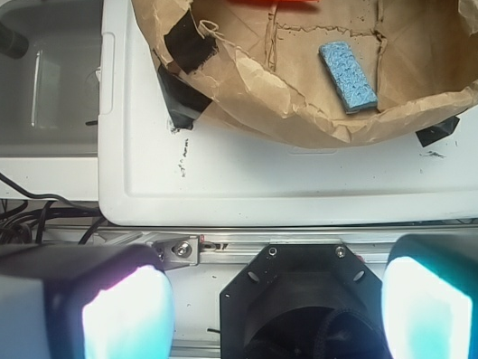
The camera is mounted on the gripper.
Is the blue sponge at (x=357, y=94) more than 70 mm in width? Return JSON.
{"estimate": false}

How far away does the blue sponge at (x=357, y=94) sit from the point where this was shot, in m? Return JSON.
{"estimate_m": 0.268}

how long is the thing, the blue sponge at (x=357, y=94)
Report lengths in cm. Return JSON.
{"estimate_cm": 6.9}

